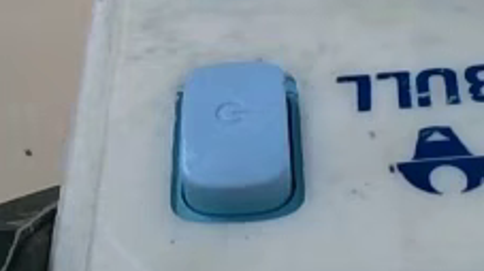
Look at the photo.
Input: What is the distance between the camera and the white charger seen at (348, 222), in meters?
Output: 0.077 m from the camera.
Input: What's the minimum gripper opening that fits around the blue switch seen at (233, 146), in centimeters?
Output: Maybe 1.1 cm.
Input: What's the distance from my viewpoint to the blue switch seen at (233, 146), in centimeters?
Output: I'd estimate 8.0 cm.
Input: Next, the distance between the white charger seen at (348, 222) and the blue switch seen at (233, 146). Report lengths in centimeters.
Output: About 1.3 cm, straight-line.
